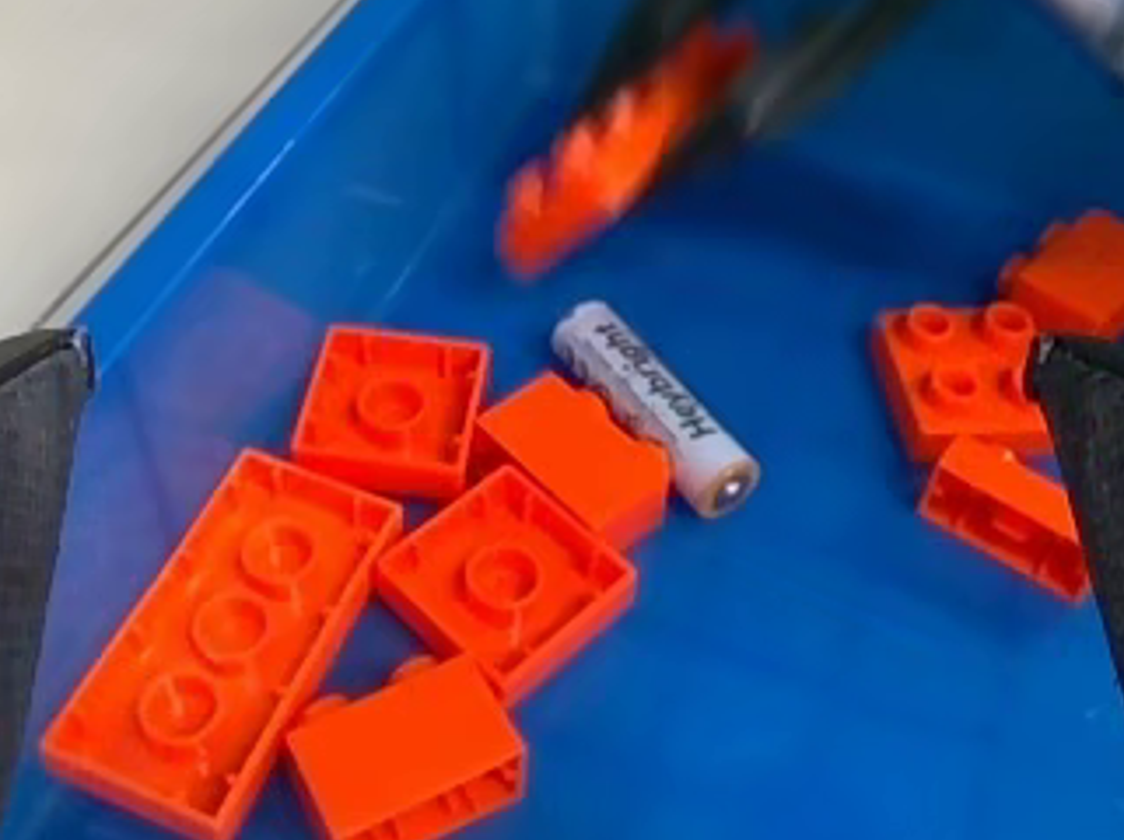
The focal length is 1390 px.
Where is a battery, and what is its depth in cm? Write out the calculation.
Position in the image: (712, 474)
Edge pixels: (567, 317), (742, 503)
Size in the image = sqrt((742 - 567)**2 + (503 - 317)**2) = 255 px
True size ~ 4.8 cm
Depth = focal length * true size / size in the image = 1390 * 4.8 / 255 = 26.2 cm
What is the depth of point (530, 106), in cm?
33.0
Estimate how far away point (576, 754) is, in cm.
21.4
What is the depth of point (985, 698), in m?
0.221
